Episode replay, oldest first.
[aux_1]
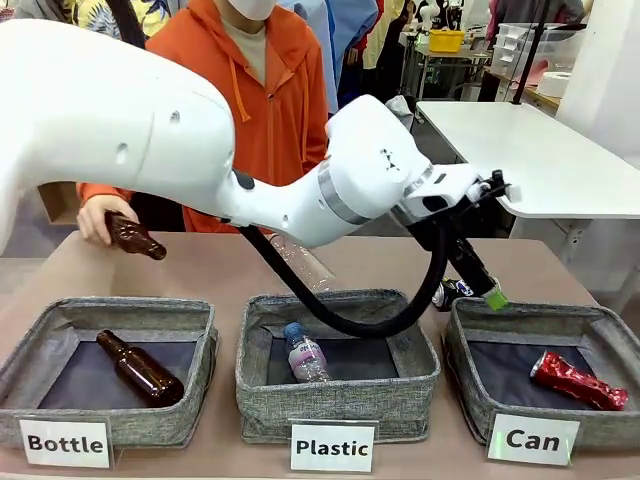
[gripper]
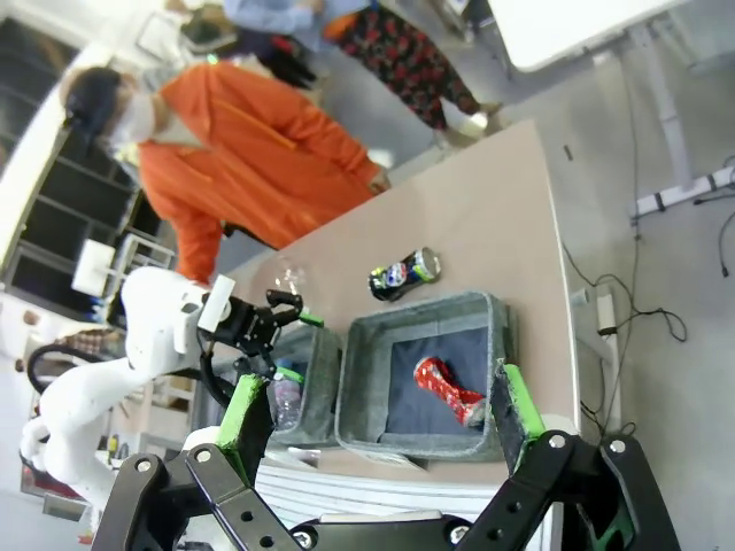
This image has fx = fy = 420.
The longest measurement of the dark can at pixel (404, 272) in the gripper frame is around 13.6 cm.
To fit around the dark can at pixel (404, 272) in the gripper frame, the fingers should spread 5.6 cm.
